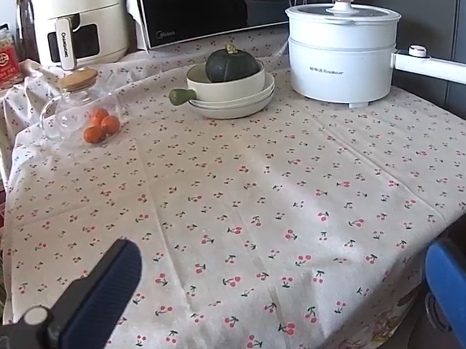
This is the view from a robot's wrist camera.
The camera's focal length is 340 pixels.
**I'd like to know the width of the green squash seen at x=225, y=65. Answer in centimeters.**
Around 9.3 cm

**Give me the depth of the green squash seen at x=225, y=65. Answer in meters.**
Around 0.603 m

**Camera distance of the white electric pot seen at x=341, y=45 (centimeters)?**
Around 58.4 cm

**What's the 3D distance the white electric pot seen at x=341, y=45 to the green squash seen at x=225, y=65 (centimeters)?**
Around 21.4 cm

